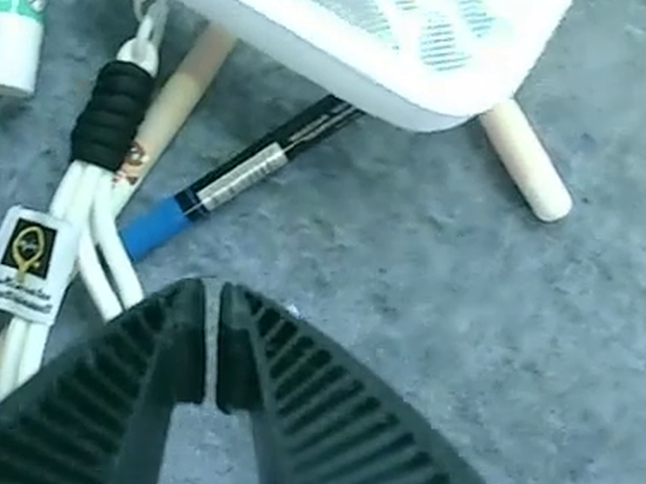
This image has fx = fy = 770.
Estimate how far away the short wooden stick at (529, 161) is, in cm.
22.5
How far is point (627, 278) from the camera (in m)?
0.234
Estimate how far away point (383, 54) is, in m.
0.199
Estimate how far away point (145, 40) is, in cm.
22.6
